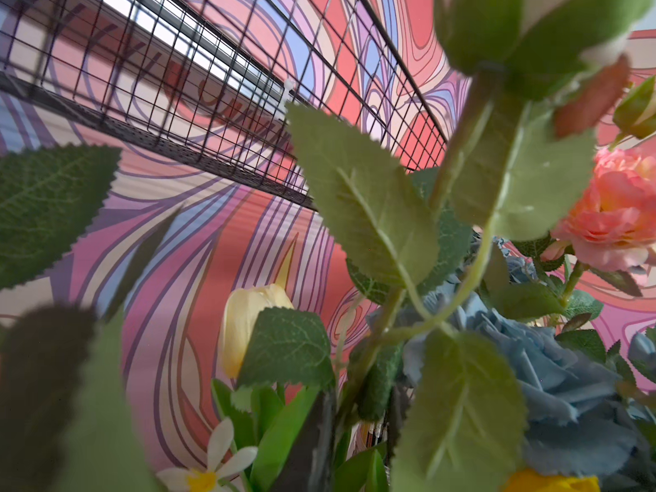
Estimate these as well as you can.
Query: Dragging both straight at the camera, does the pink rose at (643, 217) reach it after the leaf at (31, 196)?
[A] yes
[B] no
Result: A
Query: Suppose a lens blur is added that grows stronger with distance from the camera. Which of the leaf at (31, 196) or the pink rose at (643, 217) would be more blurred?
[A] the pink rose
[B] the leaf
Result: A
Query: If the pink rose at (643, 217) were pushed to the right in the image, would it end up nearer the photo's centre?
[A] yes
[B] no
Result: B
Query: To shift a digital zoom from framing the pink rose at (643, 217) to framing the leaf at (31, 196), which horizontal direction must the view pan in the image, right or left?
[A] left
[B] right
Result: A
